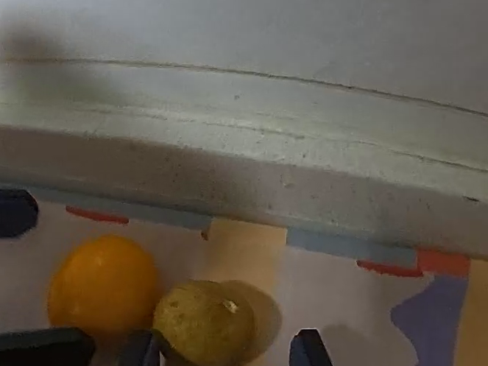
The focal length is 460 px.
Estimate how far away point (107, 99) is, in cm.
14.7
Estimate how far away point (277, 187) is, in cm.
13.9
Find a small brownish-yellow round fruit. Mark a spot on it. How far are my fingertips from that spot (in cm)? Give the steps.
Where the fingertips would meet: pixel (227, 346), depth ≈ 12.9 cm
Small brownish-yellow round fruit: pixel (202, 320), depth ≈ 11.2 cm
Ahead = object depth - fingertip depth = 11.2 - 12.9 = -1.7 cm
Right of the fingertips ≈ -0.6 cm
Down from the fingertips ≈ -1.2 cm
Straight-line distance = √(ahead² + right² + down²) = √((-1.7)² + (-0.6)² + (-1.2)²) = 2.2 cm
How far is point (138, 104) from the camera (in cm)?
14.5
